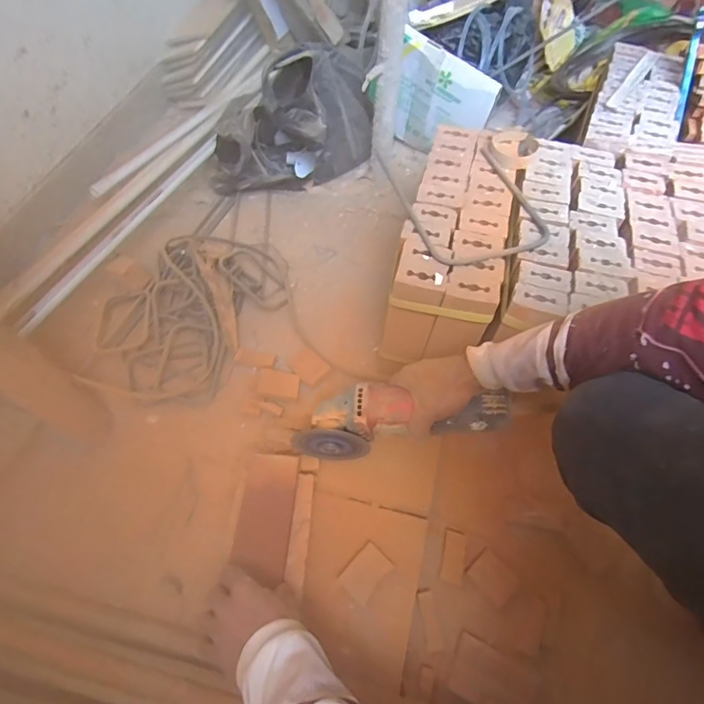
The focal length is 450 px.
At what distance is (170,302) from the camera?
2.557ft

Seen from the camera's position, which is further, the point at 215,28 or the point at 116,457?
the point at 215,28

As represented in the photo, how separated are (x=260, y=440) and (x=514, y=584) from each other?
389mm

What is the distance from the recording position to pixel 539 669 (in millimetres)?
523

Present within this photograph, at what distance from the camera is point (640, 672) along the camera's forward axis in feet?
1.763

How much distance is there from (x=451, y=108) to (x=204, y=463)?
801mm

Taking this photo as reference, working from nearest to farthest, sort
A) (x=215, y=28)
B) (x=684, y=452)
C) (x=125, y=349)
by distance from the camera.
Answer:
(x=684, y=452)
(x=125, y=349)
(x=215, y=28)

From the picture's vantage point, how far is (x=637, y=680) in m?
0.537

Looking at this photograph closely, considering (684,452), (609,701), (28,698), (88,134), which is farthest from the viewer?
(88,134)

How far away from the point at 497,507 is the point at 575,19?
4.158 feet

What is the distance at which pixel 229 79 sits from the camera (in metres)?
1.088

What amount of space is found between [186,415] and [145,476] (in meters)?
0.101

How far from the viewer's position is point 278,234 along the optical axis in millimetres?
878

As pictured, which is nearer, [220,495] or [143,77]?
[220,495]

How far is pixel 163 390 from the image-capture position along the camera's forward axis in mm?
684

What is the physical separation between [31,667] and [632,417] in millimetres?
656

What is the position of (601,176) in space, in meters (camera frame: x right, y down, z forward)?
(0.365, -0.257, 0.660)

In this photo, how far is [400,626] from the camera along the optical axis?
542mm

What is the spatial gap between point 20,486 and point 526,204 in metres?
0.777

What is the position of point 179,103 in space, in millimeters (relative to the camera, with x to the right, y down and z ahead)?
(-408, -588, 1070)

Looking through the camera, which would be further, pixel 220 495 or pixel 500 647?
pixel 220 495

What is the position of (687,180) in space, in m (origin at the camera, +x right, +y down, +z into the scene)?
(0.499, -0.254, 0.672)

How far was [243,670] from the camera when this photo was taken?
1.296 ft
